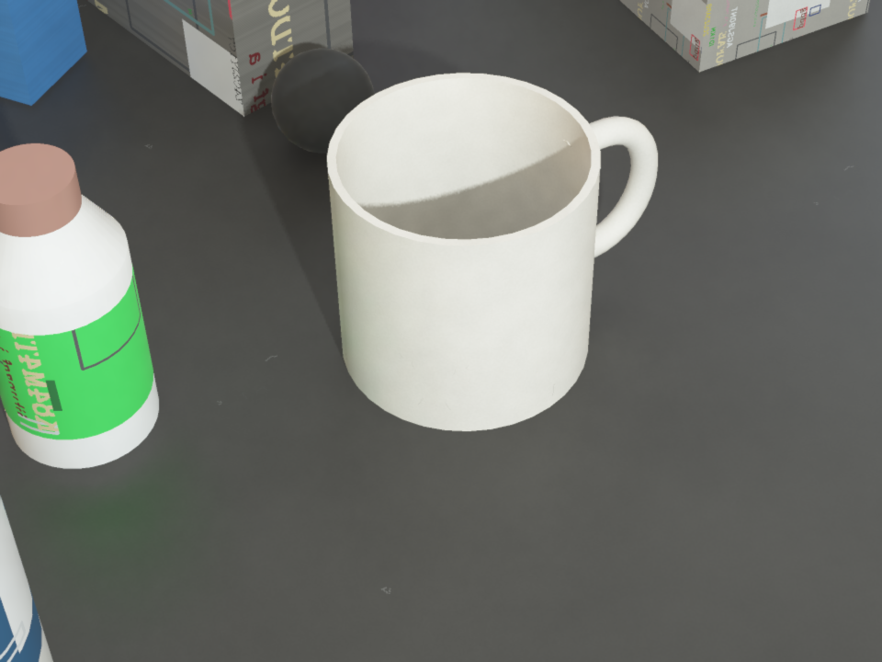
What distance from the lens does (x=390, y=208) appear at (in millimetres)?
612

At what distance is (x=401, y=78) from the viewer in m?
0.729

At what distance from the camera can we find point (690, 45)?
726mm

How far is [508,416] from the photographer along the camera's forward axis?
58.0 cm

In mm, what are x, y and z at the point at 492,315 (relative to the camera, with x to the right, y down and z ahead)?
(17, -5, 543)

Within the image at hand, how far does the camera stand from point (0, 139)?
70.3 centimetres

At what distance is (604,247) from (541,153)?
0.156 feet

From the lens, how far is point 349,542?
21.55 inches

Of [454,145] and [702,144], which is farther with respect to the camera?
[702,144]

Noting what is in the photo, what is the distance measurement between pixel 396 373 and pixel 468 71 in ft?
0.685

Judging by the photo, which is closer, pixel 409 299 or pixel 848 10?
pixel 409 299

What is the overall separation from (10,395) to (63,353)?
0.035m

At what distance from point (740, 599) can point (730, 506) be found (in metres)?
0.038

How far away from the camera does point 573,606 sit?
528mm

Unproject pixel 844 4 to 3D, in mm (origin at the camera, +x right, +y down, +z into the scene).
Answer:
(182, -147, 747)

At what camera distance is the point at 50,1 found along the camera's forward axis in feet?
2.322
